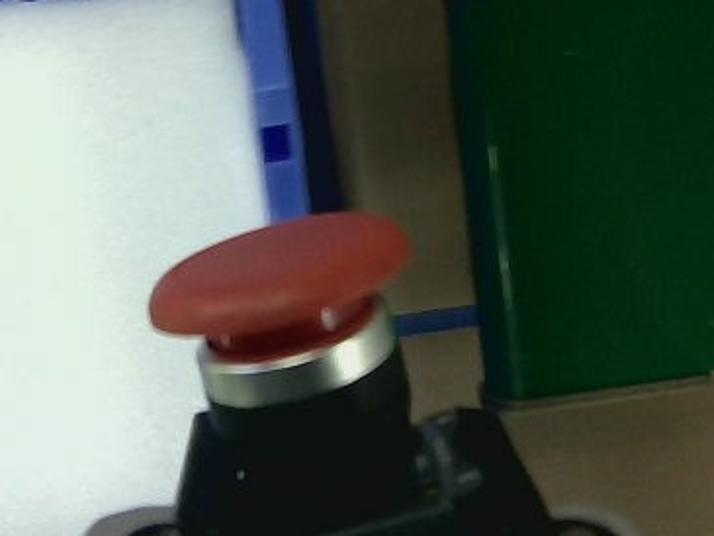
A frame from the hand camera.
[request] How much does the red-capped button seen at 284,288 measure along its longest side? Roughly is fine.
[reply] 4 cm
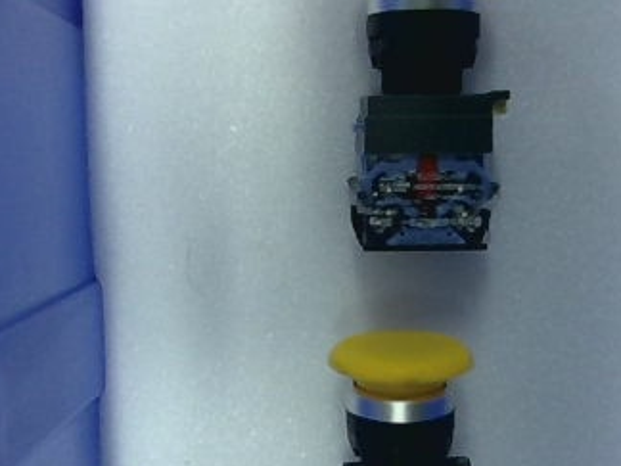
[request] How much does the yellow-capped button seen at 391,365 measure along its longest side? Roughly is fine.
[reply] 4 cm
